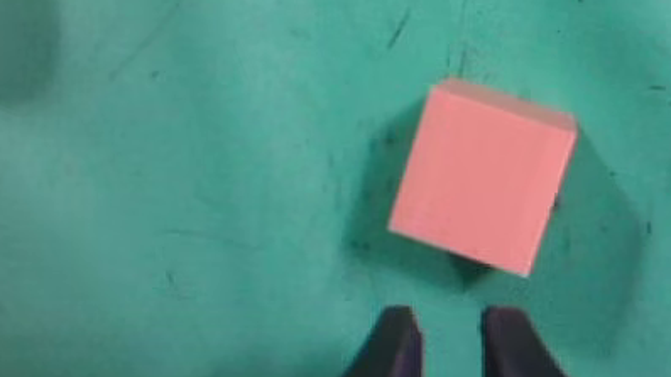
Operator: How far does the cube block near (482, 174) sit to either side of the jaws?
Robot: Right by 0.8 cm.
Operator: From the fingertips, how far forward (along the gripper axis) is the cube block near (482, 174)?
Robot: About 4.5 cm.
